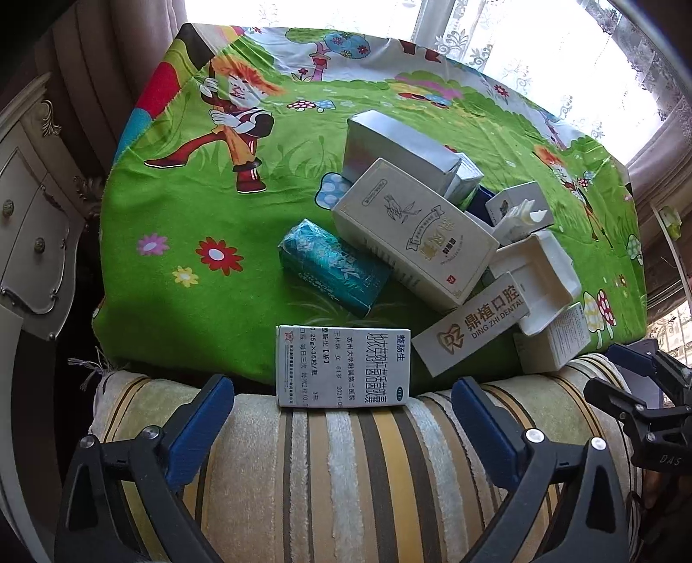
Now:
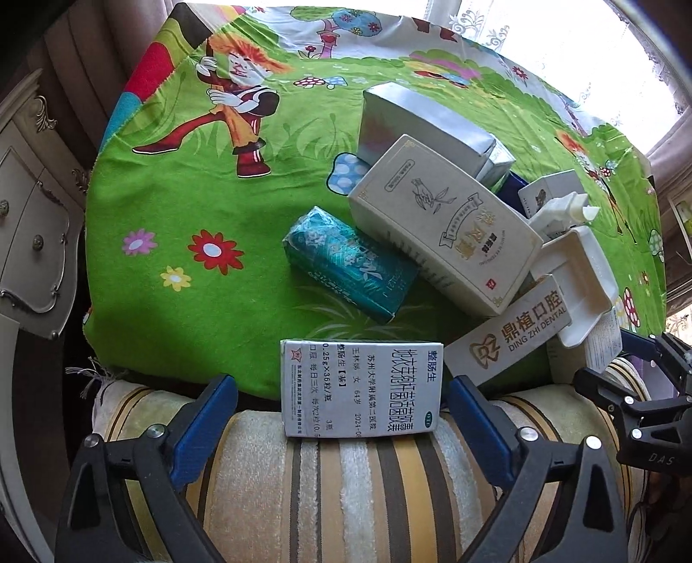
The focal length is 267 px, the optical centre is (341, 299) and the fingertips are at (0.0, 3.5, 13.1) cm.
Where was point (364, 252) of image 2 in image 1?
[345, 256]
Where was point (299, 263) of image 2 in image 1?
[291, 266]
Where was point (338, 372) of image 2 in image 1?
[323, 350]
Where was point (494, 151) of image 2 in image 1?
[461, 169]
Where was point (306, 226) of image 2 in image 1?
[297, 235]
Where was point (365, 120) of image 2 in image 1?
[349, 144]
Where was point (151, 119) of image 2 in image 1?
[160, 135]
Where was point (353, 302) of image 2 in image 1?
[335, 299]
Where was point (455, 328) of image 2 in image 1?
[423, 320]
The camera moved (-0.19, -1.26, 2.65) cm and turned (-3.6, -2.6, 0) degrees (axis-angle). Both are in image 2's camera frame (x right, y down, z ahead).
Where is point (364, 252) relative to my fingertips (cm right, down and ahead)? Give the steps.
Same point in image 1: (345, 256)
Lens distortion: too large to triangulate
Estimated depth ≈ 13.6 cm
Right of the camera = (x - centre x) · depth / focal length = (364 - 341) · 13.6 / 267 = 1.2 cm
Down from the camera = (y - centre y) · depth / focal length = (252 - 299) · 13.6 / 267 = -2.4 cm
Offset = (right, down, depth) - fingertips = (1.2, -2.4, 13.6) - (0.0, 3.5, 13.1) = (1.2, -5.9, 0.5) cm
Between the fingers? no
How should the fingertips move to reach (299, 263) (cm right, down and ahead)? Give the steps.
Same point in image 1: (291, 266)
Lens distortion: small
With the camera's turn undone = (291, 266) rotated by (3.6, 2.6, 0) degrees = (303, 249)
Shift in y = 249 - 263 = -14 px
Pixels from centre = 249 - 299 = -50 px
Depth = (focal length · move down - pixels from centre · move ahead) / shift = (267 · (-1.26) - (-50) · 2.65) / (-14) = (-336.42 - (-132.5)) / (-14) = -203.92 / (-14) = 14.6 cm
Right of the camera = (x - centre x) · depth / focal length = (299 - 341) · 14.6 / 267 = -2.3 cm
Down from the camera = (y - centre y) · depth / focal length = (263 - 299) · 14.6 / 267 = -2.0 cm
Offset = (right, down, depth) - fingertips = (-2.3, -2.0, 14.6) - (0.0, 3.5, 13.1) = (-2.3, -5.5, 1.5) cm
Between the fingers? no
